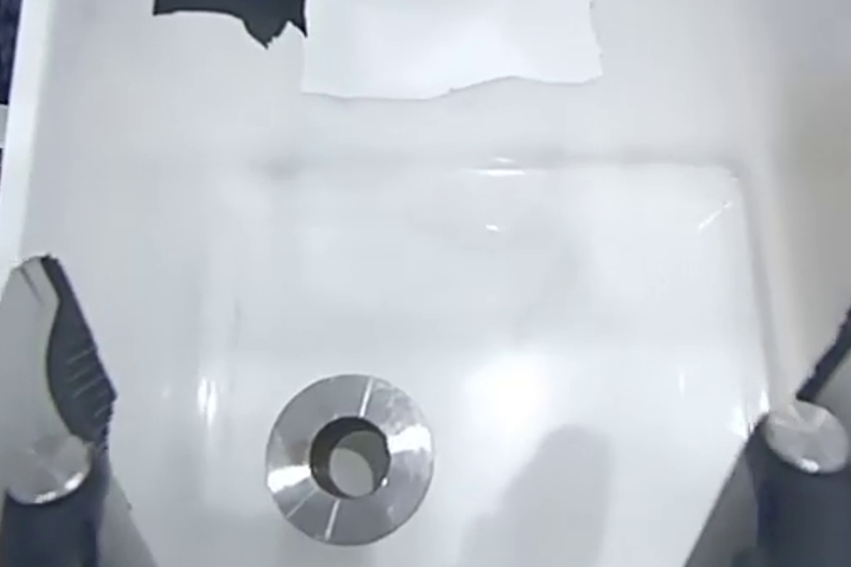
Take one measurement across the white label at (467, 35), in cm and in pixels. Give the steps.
True size ≈ 7.0 cm
Edges: (308, 35), (596, 35)
Apparent size = 596 − 308 = 288 px
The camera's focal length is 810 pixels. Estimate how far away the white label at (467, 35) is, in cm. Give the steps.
Distance from the camera = focal length × true size / apparent size = 810 × 7.0 / 288 = 19.7 cm
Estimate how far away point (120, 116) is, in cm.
20.6
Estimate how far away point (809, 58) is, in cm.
20.2
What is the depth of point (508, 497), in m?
0.228
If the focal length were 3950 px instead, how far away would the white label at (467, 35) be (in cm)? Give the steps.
Distance from the camera = focal length × true size / apparent size = 3950 × 7.0 / 288 = 96.0 cm
